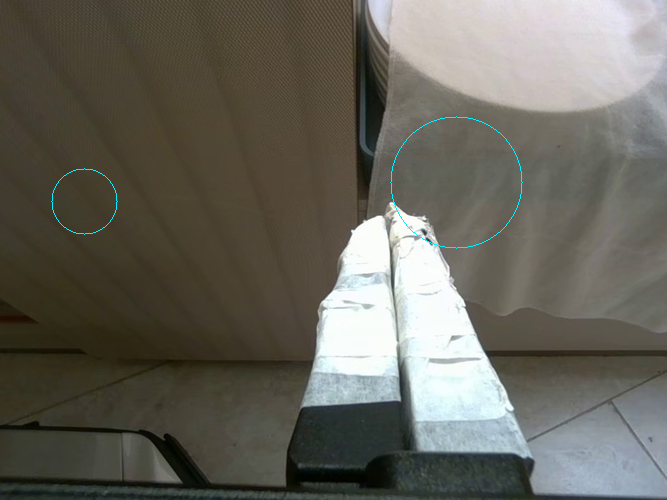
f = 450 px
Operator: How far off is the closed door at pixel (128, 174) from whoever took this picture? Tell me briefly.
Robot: About 34.4 centimetres from the camera.
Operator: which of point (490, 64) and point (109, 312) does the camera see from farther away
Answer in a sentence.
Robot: I'd go with point (109, 312).
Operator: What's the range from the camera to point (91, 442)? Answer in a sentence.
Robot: It's roughly 49.7 centimetres from the lens.
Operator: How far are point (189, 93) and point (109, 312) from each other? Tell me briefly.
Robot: About 38.6 centimetres.
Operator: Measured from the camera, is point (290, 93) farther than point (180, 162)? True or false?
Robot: false
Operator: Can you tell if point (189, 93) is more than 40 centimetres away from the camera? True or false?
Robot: false
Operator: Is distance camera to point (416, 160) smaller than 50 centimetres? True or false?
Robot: true
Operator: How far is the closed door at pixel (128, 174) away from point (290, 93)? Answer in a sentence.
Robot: My estimate is 14.9 centimetres.
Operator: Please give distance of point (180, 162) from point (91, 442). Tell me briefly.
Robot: Just about 35.4 centimetres.
